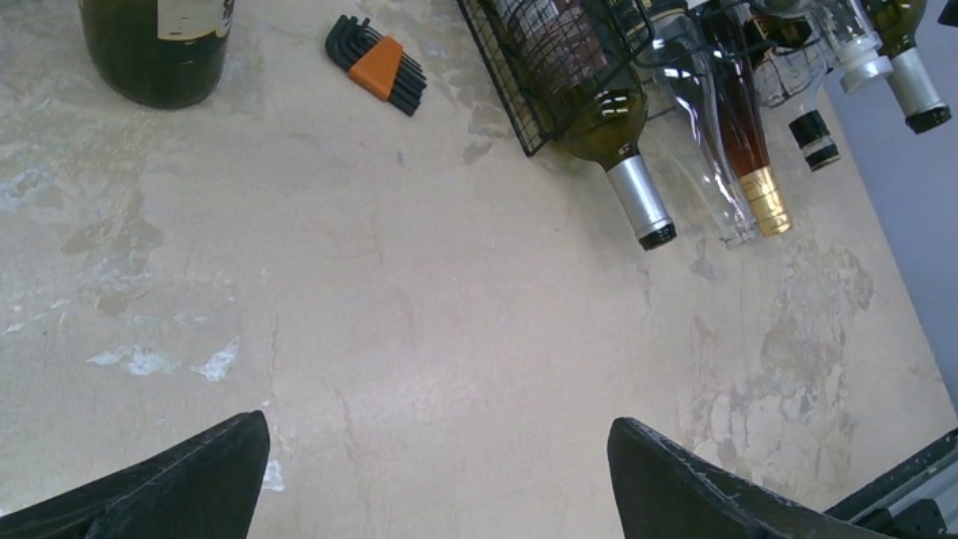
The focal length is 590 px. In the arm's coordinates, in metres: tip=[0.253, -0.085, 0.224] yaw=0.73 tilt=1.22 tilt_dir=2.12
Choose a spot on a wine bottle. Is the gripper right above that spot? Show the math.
Wine bottle: pixel (552, 27)
Spot straight below the gripper: (285, 483)
Gap right in the image ≈ 0.145 m
Gap up in the image ≈ 0.327 m
Image right, in the arm's axes = (cos(yaw), sin(yaw)) = (cos(0.73), sin(0.73)) = (0.745, 0.667)
Image up, in the arm's axes = (-sin(yaw), cos(yaw)) = (-0.667, 0.745)
Move = gap right × image right + gap up × image up = 0.145 × (0.745, 0.667) + 0.327 × (-0.667, 0.745) = (-0.110, 0.340) m
Goal = tip + move = (0.253, -0.085) + (-0.110, 0.340) = (0.143, 0.255) m
Distance to move = √((-0.110)² + 0.340²) = 0.357 m
Lined up (within 0.02 m)? 0.357 ≥ 0.02, so no
